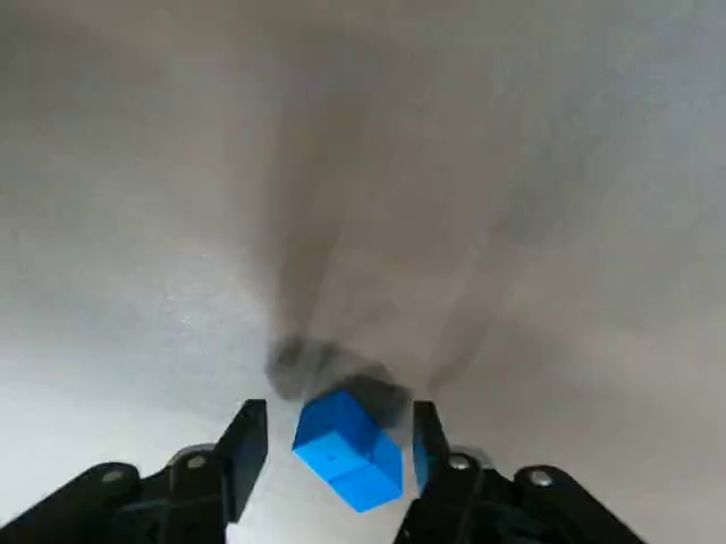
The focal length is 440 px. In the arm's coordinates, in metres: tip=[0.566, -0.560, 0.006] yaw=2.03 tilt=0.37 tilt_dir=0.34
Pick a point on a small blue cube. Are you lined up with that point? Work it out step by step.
Small blue cube: at (345, 448)
Spot straight below the gripper: (341, 420)
Error right in the image ≈ 0.003 m
Error up in the image ≈ 0.002 m
Image right, in the arm's axes = (cos(yaw), sin(yaw)) = (cos(2.03), sin(2.03)) = (-0.443, 0.896)
Image up, in the arm's axes = (-sin(yaw), cos(yaw)) = (-0.896, -0.443)
Move = error right · image right + error up · image up = 0.003 · (-0.443, 0.896) + 0.002 · (-0.896, -0.443) = (-0.003, 0.002) m
Target = tip + move = (0.566, -0.560) + (-0.003, 0.002) = (0.563, -0.558) m
Length of the move = √((-0.003)² + 0.002²) = 0.004 m
Lined up (within 0.02 m)? 0.004 < 0.02, so yes
